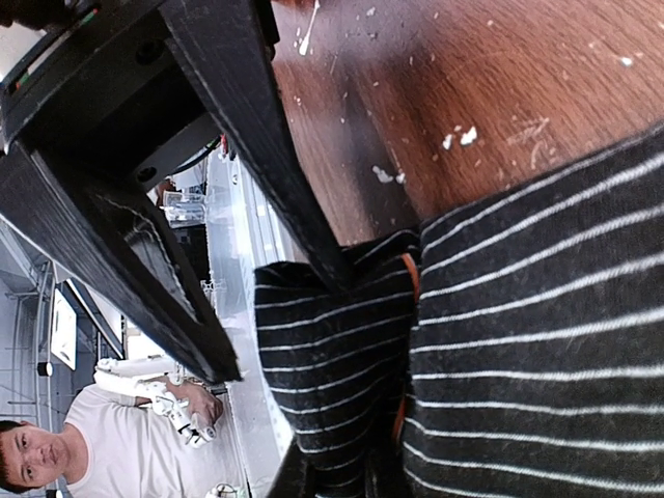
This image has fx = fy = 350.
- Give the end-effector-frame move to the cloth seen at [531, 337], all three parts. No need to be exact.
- Estimate: 32 millimetres right, 52 millimetres up and 21 millimetres back.
